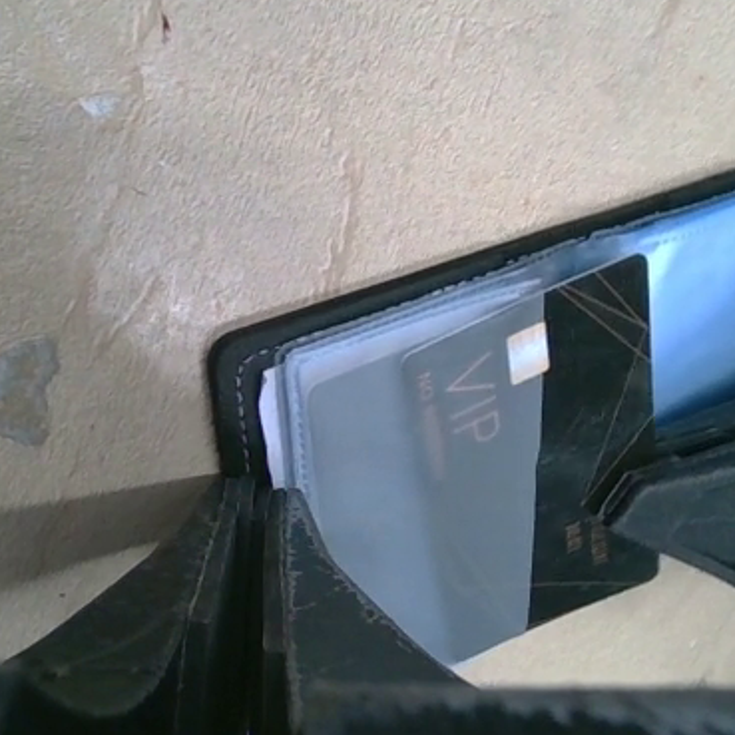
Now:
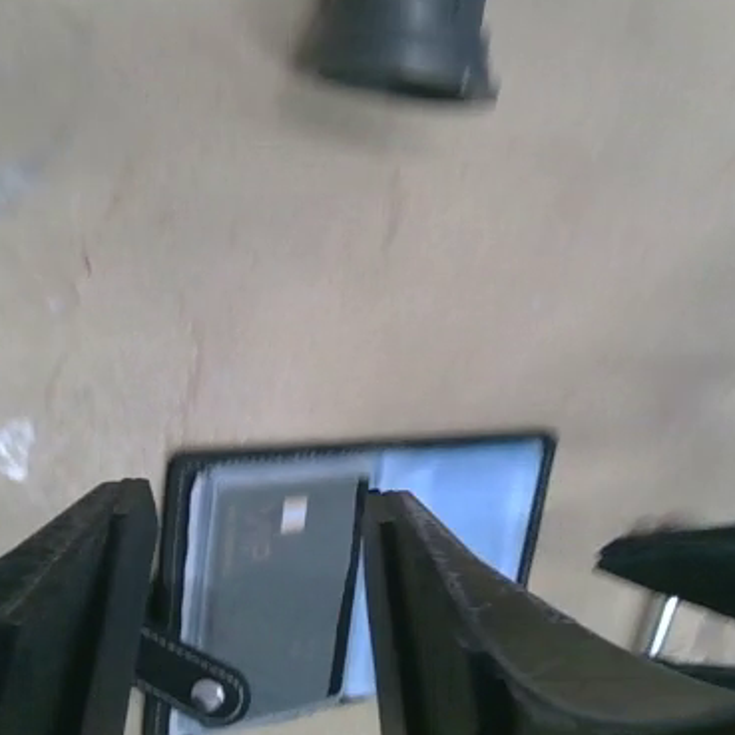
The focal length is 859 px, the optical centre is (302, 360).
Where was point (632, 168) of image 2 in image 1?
out of view
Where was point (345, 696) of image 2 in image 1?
hidden
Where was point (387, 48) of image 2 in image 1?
out of view
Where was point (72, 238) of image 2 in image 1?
out of view
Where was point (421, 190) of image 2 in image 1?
out of view
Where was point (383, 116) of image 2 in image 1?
out of view
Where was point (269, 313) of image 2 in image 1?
[468, 139]
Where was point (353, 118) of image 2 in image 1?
out of view
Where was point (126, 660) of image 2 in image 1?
on the gripper
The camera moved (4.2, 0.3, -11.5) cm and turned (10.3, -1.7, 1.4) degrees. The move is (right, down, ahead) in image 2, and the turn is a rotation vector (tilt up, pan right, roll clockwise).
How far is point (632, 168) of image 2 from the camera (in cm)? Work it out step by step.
In image 1: out of view, so can't triangulate
Depth by eye ≈ 32.1 cm
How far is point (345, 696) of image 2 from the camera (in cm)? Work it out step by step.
In image 1: hidden, so can't triangulate
Depth by eye ≈ 31.5 cm
